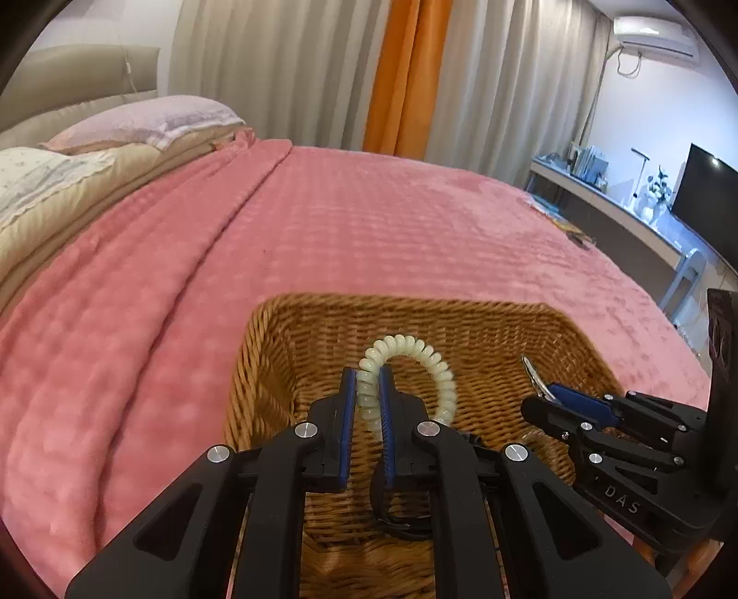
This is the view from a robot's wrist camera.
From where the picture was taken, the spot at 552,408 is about 131 mm away.
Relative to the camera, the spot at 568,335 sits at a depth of 225 mm.
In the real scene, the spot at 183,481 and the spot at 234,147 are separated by 1010 mm, point to point.
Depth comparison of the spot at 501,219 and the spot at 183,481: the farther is the spot at 501,219.
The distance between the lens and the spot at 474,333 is 227 mm.
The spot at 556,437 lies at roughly 118 mm from the camera.
